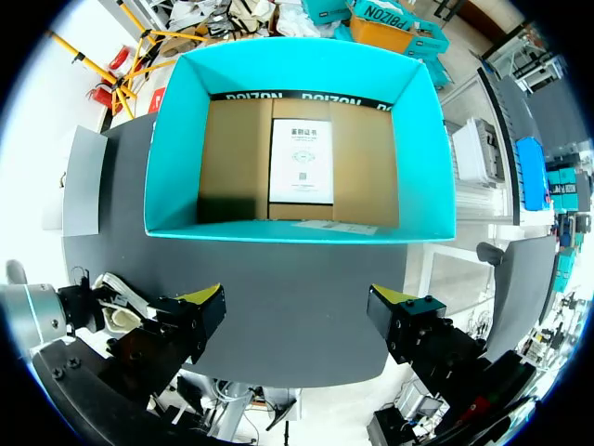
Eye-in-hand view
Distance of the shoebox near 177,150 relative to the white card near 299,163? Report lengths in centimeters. 21.3 cm
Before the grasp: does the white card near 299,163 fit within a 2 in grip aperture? no
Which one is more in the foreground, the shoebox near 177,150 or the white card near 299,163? the shoebox
